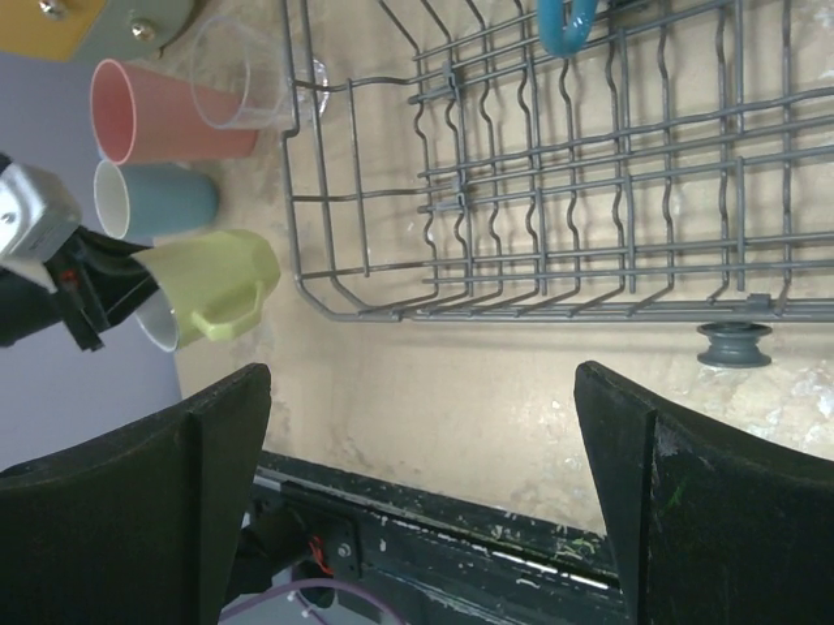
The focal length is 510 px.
Question: Which of the two, the blue mug at <143, 201> or the yellow-green mug at <215, 279>, is further from the camera?
Answer: The blue mug

Question: Tell me how wide the yellow-green mug at <215, 279> is.
Answer: 11.0 cm

